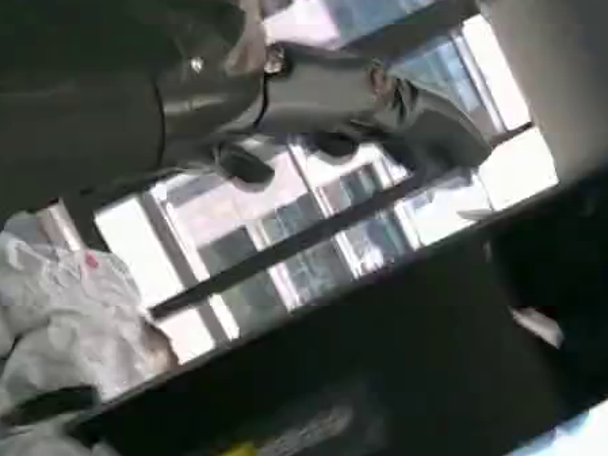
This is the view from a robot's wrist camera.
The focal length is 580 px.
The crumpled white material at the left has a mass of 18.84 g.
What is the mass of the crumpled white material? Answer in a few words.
18.84 g

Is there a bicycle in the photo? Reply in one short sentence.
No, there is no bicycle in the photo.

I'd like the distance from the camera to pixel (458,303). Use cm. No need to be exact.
30

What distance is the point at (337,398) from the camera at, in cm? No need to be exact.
31

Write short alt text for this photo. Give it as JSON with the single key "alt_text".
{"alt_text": "Tilted, blurry view past dark gripper parts toward large bright windows, with crumpled white material at the left."}

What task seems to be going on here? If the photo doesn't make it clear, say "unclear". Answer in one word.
Unclear

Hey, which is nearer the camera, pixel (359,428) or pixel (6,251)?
pixel (359,428)

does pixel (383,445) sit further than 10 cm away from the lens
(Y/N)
Y

